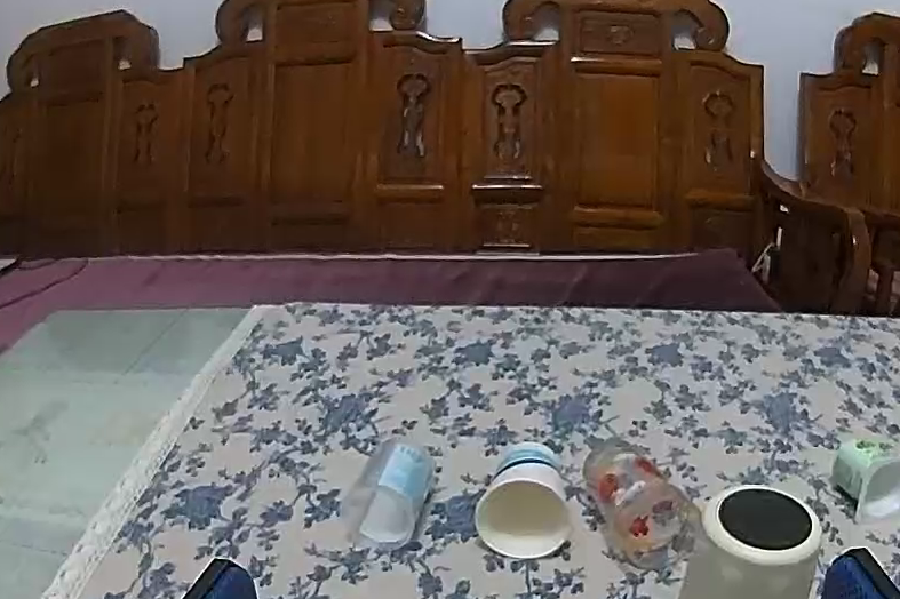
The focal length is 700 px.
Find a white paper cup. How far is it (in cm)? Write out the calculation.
Pixel: (520, 517)
Edges: (478, 501), (566, 501)
Size in the image = 566 - 478 = 88 px
Physical size ≈ 6.5 cm
Distance from the camera = focal length × physical size / size in the image = 700 × 6.5 / 88 = 51.7 cm
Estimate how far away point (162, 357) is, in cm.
81.3
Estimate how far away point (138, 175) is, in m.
1.535
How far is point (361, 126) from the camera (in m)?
1.532
